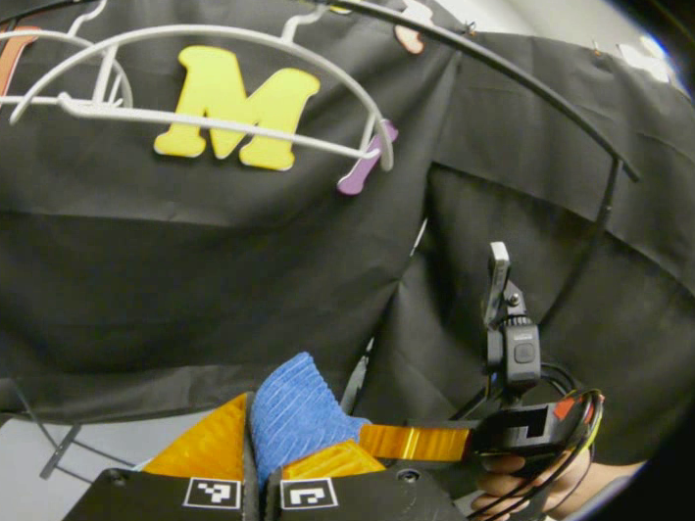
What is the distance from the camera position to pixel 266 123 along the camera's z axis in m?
0.592

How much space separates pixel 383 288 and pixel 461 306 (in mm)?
279

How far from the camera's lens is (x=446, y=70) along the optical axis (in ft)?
2.603

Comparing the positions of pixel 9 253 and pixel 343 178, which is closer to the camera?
pixel 9 253

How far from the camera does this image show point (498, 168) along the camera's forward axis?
749 millimetres

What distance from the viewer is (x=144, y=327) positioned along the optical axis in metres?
0.655

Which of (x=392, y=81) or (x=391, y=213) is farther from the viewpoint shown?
(x=391, y=213)

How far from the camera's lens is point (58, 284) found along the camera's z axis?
17.78 inches

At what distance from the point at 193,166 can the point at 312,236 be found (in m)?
0.412

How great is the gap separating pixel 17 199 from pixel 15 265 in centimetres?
16.9

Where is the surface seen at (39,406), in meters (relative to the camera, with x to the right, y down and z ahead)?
(-0.921, 0.561, 0.514)

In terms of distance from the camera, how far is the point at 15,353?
41.6 cm

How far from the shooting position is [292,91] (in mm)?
584

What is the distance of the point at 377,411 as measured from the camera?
1.118 meters

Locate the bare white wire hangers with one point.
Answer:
[190,97]

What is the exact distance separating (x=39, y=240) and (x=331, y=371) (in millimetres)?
1088

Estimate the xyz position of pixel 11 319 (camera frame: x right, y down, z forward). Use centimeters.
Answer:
(-74.9, 16.7, 38.8)

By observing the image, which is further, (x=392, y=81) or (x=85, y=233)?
(x=392, y=81)
